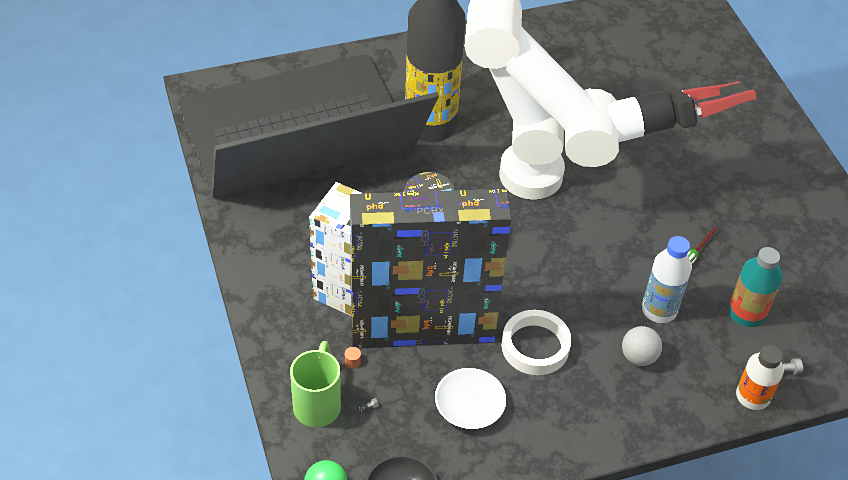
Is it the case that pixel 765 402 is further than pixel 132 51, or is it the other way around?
pixel 132 51

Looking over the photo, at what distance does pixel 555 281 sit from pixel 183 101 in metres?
0.69

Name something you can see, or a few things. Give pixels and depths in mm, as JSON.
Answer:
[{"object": "mug", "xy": [316, 377], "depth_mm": 1796}]

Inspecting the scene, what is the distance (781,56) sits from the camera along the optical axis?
3260mm

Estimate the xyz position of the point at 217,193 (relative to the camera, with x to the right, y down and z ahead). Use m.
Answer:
(-0.322, -0.073, 2.012)

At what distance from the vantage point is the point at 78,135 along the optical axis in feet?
9.83

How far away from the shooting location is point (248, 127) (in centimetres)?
211.5

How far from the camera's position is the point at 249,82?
218.2 cm

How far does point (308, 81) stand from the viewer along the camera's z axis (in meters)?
2.19

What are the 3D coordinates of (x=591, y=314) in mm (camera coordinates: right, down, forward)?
(249, 111, 1916)

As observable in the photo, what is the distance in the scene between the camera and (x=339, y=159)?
6.714ft

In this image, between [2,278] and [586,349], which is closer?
[586,349]

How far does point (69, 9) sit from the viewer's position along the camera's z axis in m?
3.27

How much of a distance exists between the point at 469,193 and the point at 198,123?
0.62m

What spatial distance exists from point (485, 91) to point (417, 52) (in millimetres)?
251

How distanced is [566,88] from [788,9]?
1.74 metres

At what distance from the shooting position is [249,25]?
3258mm

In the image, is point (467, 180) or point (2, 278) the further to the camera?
point (2, 278)
